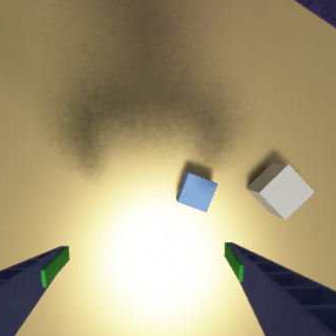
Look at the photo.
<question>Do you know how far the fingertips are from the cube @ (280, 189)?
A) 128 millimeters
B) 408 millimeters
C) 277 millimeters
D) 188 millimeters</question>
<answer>A</answer>
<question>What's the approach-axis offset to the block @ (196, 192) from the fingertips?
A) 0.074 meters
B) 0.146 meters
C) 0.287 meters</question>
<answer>A</answer>
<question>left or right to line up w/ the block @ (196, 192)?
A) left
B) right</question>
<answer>B</answer>
